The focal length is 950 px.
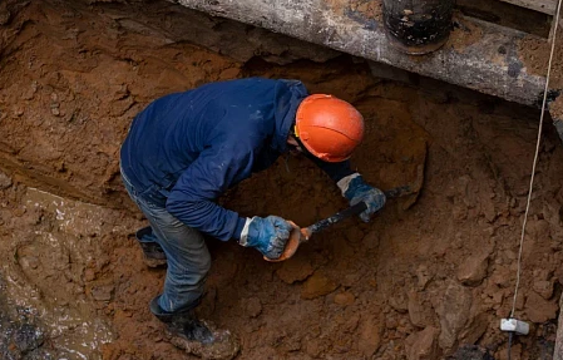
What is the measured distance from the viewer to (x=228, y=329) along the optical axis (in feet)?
19.3

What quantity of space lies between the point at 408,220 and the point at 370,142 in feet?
1.73

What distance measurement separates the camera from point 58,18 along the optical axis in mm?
5968

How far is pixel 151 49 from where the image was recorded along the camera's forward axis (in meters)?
6.03

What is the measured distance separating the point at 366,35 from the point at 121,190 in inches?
87.9

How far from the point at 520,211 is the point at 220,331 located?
1.97m

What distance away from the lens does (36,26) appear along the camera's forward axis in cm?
602

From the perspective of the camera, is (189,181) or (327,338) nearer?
(189,181)

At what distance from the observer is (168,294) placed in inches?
220

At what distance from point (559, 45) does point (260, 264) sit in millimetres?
2413

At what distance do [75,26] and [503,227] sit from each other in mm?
2925

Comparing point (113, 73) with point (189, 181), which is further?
point (113, 73)

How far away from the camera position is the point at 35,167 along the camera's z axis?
626 centimetres

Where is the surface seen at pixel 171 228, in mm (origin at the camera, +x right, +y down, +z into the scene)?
(-607, 269, 5205)

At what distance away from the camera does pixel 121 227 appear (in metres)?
6.27

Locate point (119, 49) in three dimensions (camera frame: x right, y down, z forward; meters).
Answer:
(-1.04, -0.83, 6.07)

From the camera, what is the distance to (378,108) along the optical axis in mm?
5800

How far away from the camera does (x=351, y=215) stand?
5272 mm

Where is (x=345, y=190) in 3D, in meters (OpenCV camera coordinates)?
(0.36, 0.06, 5.32)

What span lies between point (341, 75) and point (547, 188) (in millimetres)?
1385
